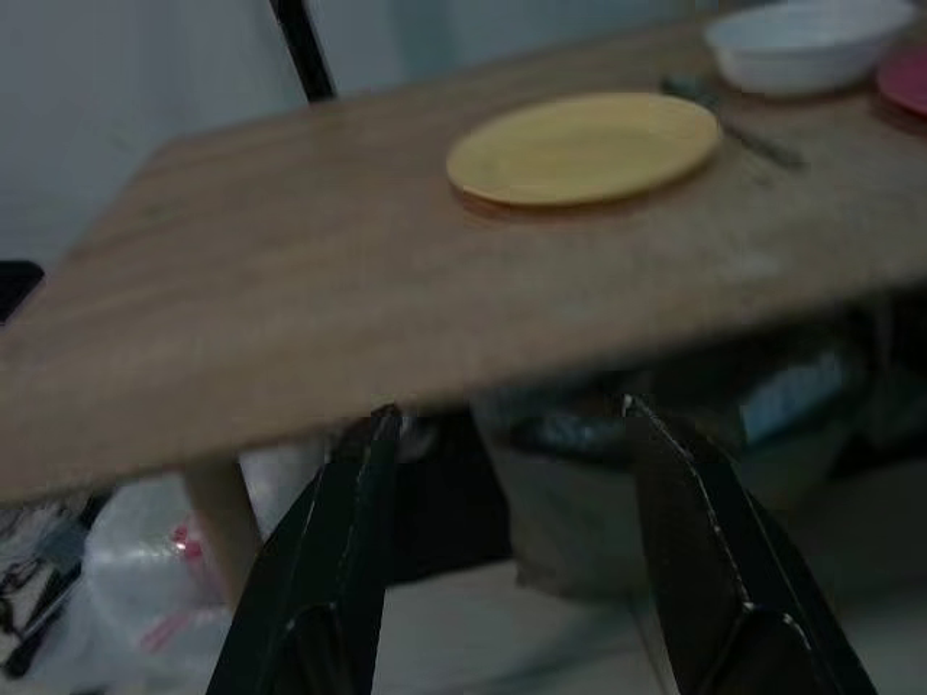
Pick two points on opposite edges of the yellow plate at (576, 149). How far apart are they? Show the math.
True size ≈ 19.6 cm
Edges: (447, 168), (718, 130)
Apparent size = √((718 - 447)² + (168 - 130)²) = 274 px
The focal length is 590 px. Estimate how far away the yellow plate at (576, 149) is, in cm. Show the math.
Distance from the camera = focal length × true size / apparent size = 590 × 19.6 / 274 = 42.2 cm
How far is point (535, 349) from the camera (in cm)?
27.6
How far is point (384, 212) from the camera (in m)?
0.435
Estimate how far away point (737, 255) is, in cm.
30.4
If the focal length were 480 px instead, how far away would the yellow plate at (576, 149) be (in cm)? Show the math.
Distance from the camera = focal length × true size / apparent size = 480 × 19.6 / 274 = 34.3 cm
